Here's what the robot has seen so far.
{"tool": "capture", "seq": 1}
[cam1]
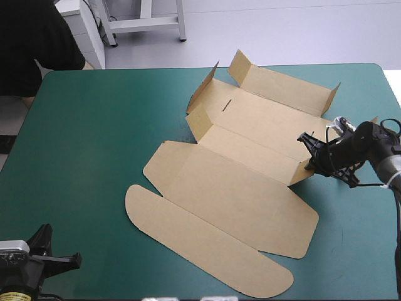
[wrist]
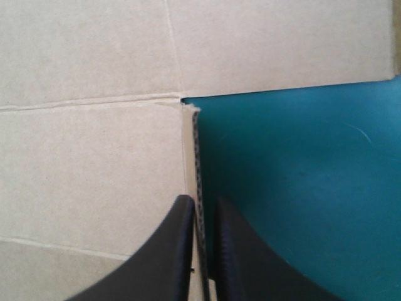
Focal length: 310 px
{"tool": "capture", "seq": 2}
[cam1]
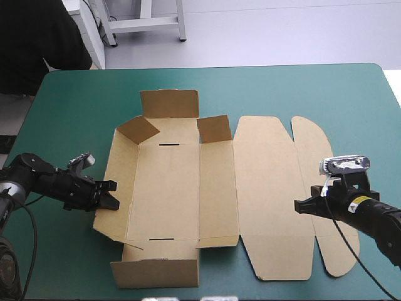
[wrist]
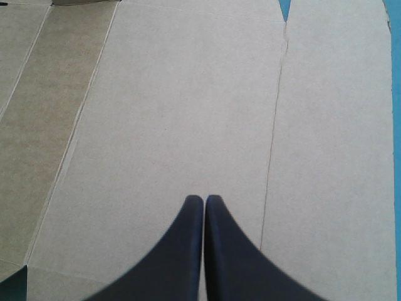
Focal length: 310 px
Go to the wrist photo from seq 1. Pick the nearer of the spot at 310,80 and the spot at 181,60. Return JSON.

{"estimate": "spot at 310,80"}

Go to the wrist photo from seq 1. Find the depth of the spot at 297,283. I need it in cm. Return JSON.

{"estimate_cm": 6.6}

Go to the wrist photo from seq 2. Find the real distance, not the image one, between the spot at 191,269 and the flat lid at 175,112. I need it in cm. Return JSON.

{"estimate_cm": 23.7}

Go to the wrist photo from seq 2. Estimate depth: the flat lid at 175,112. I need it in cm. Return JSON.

{"estimate_cm": 30.2}

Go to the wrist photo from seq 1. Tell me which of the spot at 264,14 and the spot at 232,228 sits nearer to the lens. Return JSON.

{"estimate": "spot at 232,228"}

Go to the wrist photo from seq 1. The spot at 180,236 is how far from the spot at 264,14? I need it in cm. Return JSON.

{"estimate_cm": 11.0}

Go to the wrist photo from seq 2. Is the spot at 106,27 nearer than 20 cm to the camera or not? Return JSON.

{"estimate": false}

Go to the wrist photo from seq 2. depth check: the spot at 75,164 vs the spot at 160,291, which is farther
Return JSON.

{"estimate": "spot at 75,164"}

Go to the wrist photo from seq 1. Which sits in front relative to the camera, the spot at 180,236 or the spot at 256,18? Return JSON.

{"estimate": "spot at 180,236"}

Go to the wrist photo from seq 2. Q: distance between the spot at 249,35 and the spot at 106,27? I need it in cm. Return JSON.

{"estimate_cm": 15.9}

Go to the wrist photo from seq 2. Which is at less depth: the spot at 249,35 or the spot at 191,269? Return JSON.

{"estimate": "spot at 191,269"}

